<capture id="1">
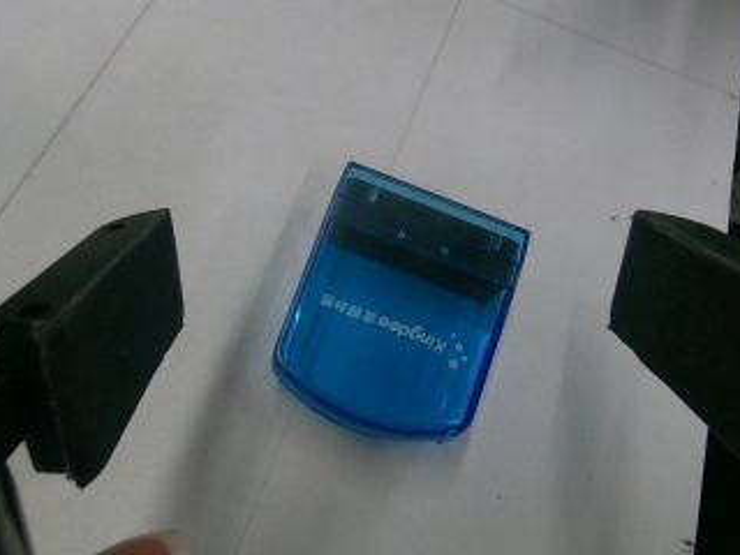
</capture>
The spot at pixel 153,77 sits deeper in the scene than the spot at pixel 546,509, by 2.5 cm.
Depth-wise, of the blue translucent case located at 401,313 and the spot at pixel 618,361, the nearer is the blue translucent case located at 401,313.
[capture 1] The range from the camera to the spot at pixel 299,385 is 11.2 cm.
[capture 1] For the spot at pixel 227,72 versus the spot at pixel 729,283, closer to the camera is the spot at pixel 729,283.
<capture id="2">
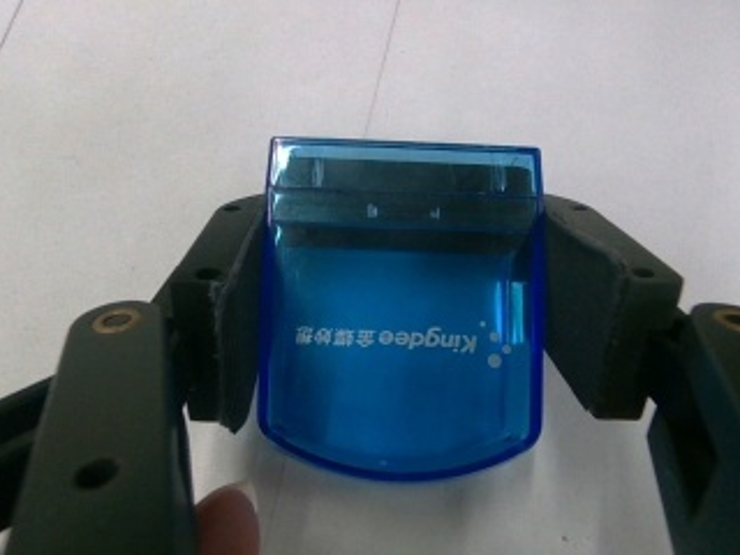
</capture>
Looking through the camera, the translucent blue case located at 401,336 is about 7.8 cm away.
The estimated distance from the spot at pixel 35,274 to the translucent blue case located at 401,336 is 8.5 cm.
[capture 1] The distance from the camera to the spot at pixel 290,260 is 14.0 cm.
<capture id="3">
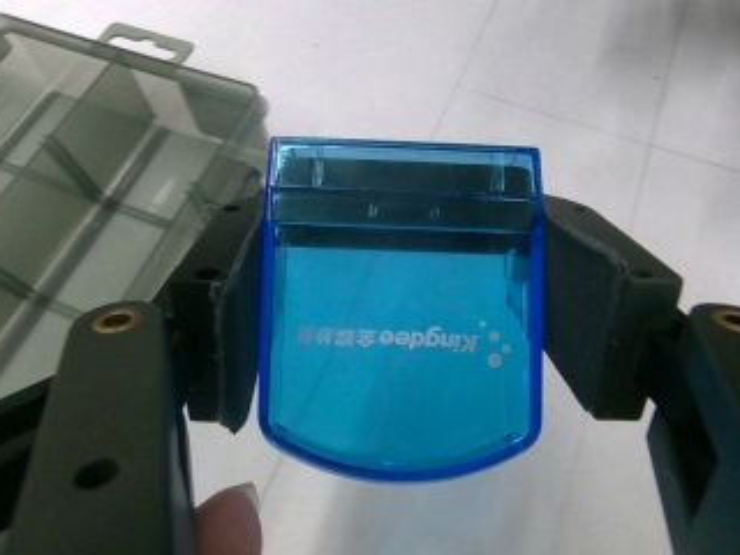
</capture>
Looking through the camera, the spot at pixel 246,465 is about 17.0 cm away.
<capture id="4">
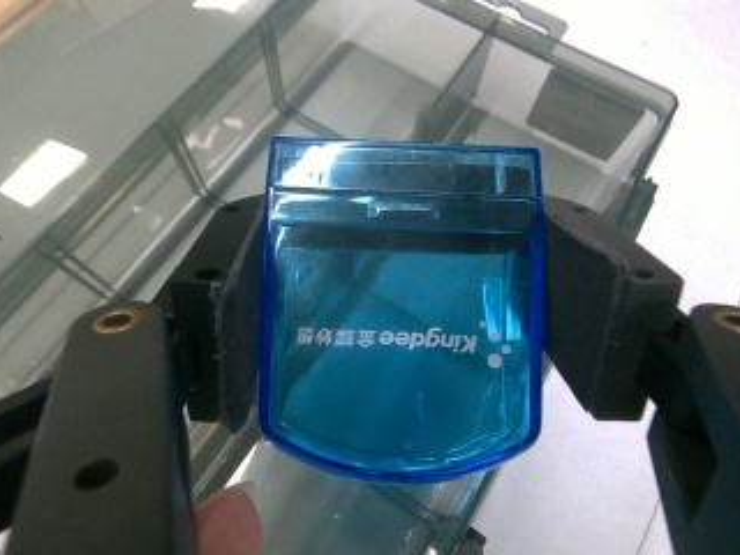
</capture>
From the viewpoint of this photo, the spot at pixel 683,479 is 6.4 cm away.
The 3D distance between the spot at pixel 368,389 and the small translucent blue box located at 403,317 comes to 1.3 cm.
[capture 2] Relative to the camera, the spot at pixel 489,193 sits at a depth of 8.7 cm.
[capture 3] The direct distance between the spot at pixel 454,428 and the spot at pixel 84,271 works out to 18.0 cm.
